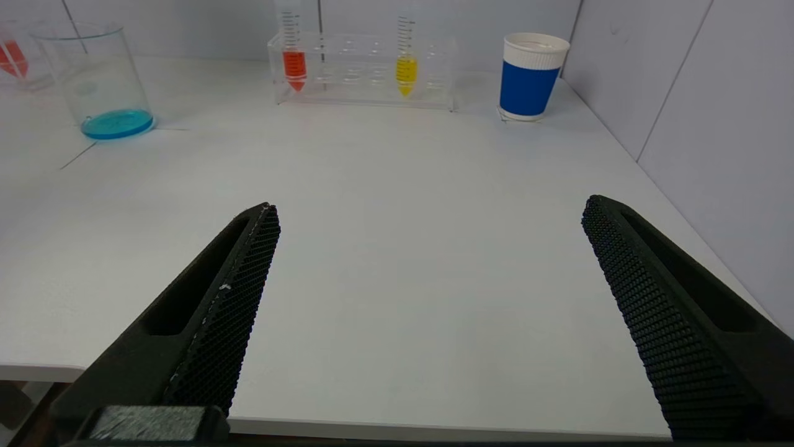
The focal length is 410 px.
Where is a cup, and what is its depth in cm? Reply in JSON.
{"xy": [536, 51], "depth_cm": 45.4}
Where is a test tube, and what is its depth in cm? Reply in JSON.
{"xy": [293, 64], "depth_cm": 51.2}
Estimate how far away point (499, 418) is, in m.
0.213
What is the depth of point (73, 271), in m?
0.285
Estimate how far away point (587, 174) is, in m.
0.422
